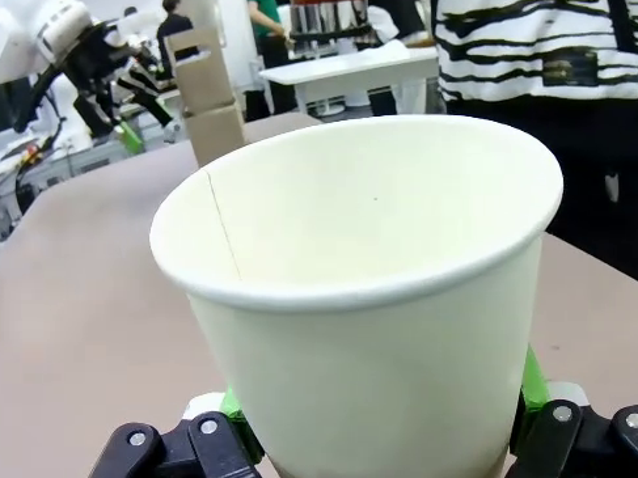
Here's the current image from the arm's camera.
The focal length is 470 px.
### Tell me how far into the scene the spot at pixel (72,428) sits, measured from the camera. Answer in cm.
27.0

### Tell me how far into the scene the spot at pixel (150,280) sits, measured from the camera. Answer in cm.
43.8

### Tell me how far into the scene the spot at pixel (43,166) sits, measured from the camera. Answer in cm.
197.9

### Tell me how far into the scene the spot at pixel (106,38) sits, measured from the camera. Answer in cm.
52.4

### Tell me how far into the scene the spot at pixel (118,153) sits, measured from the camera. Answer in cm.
212.5

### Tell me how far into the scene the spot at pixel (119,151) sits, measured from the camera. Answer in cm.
210.3

